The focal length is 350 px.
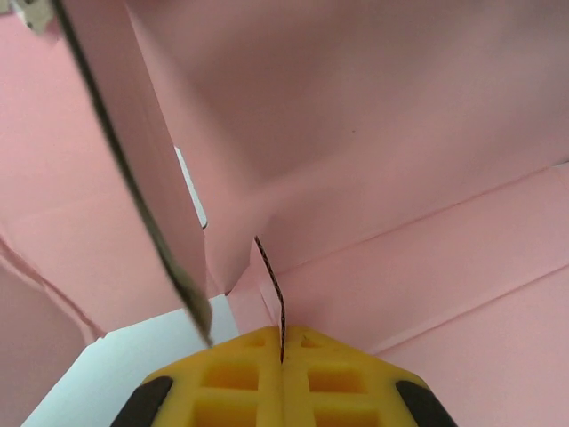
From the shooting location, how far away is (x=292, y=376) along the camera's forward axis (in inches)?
2.57

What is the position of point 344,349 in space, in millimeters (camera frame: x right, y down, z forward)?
(14, 29, 75)

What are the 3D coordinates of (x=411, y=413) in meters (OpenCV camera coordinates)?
(0.020, 0.031, 0.054)

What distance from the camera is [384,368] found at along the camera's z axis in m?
0.067

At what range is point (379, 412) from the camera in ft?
0.184

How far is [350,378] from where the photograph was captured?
70 millimetres

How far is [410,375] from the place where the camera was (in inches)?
2.58

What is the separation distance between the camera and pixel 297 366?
0.224ft

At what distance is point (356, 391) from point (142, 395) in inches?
1.59

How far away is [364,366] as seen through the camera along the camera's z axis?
6.9 centimetres

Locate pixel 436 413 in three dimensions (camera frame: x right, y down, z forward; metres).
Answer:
(0.024, 0.031, 0.054)

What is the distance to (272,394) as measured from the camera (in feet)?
0.195

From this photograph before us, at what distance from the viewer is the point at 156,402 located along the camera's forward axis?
0.057 meters
